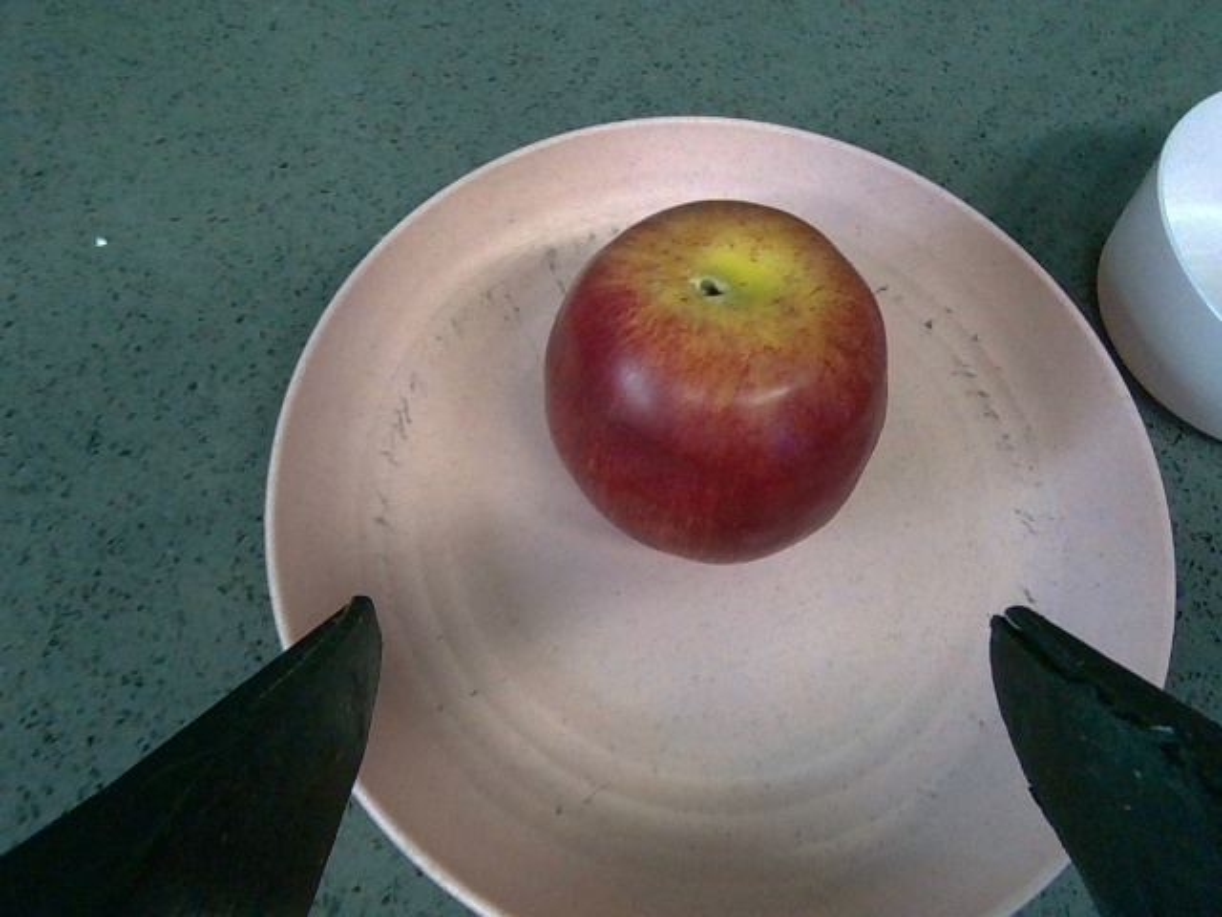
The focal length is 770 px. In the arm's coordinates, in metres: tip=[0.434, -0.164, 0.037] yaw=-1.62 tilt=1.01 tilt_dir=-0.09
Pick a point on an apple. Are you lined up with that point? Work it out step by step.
Apple: at (715, 363)
Where the gripper would land, going straight down: (610, 736)
Gap right in the picture ~ 0.012 m
Gap up in the picture ~ 0.057 m
Picture right, in the arm's axes = (cos(yaw), sin(yaw)) = (cos(-1.62), sin(-1.62)) = (-0.049, -0.999)
Picture up, in the arm's axes = (-sin(yaw), cos(yaw)) = (0.999, -0.049)
Move = gap right * picture right + gap up * picture up = 0.012 * (-0.049, -0.999) + 0.057 * (0.999, -0.049) = (0.056, -0.015) m
Goal = tip + move = (0.434, -0.164) + (0.056, -0.015) = (0.490, -0.179) m
Distance to move = sqrt(0.056**2 + (-0.015)**2) = 0.058 m
Lined up (within 0.02 m)? 0.058 >= 0.02, so no
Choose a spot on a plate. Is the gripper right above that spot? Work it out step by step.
Plate: at (621, 726)
Where the gripper would land, going straight down: (610, 736)
Gap right in the picture ~ 0.003 m
Gap up in the picture ~ 0.002 m
Picture right, in the arm's axes = (cos(yaw), sin(yaw)) = (cos(-1.62), sin(-1.62)) = (-0.049, -0.999)
Picture up, in the arm's axes = (-sin(yaw), cos(yaw)) = (0.999, -0.049)
Move = gap right * picture right + gap up * picture up = 0.003 * (-0.049, -0.999) + 0.002 * (0.999, -0.049) = (0.002, -0.003) m
Goal = tip + move = (0.434, -0.164) + (0.002, -0.003) = (0.436, -0.167) m
Distance to move = sqrt(0.002**2 + (-0.003)**2) = 0.004 m
Lined up (within 0.02 m)? 0.004 < 0.02, so yes
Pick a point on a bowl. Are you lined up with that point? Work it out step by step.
Bowl: at (1159, 266)
Where the gripper would land, going straight down: (610, 736)
Gap right in the picture ~ 0.146 m
Gap up in the picture ~ 0.118 m
Picture right, in the arm's axes = (cos(yaw), sin(yaw)) = (cos(-1.62), sin(-1.62)) = (-0.049, -0.999)
Picture up, in the arm's axes = (-sin(yaw), cos(yaw)) = (0.999, -0.049)
Move = gap right * picture right + gap up * picture up = 0.146 * (-0.049, -0.999) + 0.118 * (0.999, -0.049) = (0.111, -0.152) m
Goal = tip + move = (0.434, -0.164) + (0.111, -0.152) = (0.545, -0.316) m
Distance to move = sqrt(0.111**2 + (-0.152)**2) = 0.188 m
Lined up (within 0.02 m)? 0.188 >= 0.02, so no
